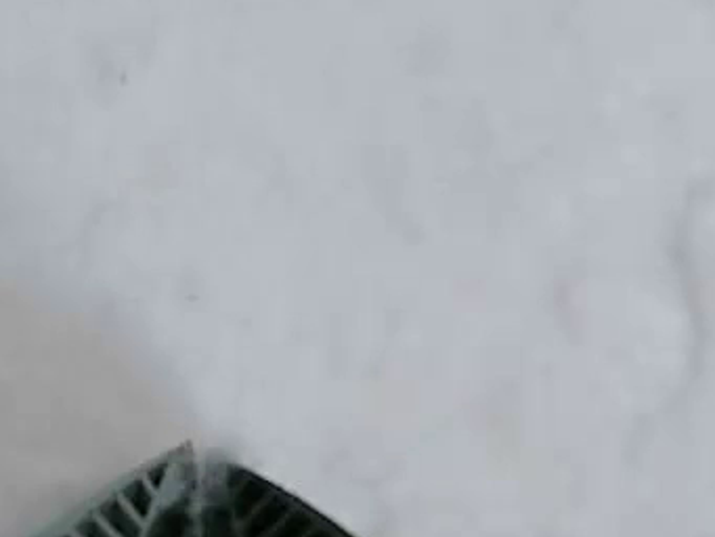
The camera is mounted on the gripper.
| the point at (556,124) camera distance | 5 inches |
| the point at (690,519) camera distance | 6 inches |
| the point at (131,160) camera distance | 5 inches |
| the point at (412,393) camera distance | 5 inches |
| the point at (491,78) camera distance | 5 inches |
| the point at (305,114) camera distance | 5 inches |
